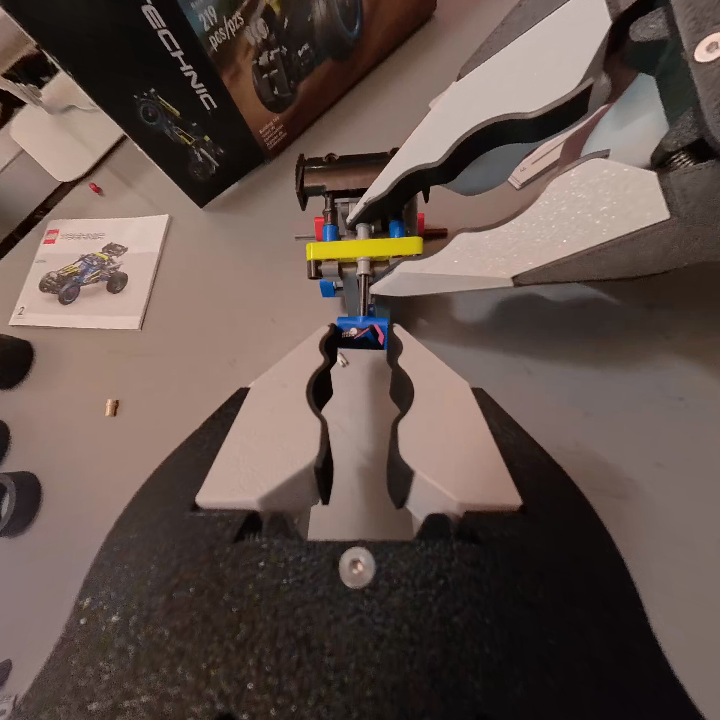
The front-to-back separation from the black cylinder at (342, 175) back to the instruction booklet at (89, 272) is 117 millimeters.
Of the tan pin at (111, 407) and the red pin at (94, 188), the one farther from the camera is the red pin.
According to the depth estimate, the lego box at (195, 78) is 185 millimeters from the camera.
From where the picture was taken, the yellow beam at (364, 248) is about 140 millimeters away.
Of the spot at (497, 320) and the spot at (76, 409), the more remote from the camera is the spot at (76, 409).
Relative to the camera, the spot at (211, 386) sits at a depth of 210 millimeters.
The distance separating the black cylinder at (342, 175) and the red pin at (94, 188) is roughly 290 millimeters.
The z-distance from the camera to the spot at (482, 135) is 107 millimeters.
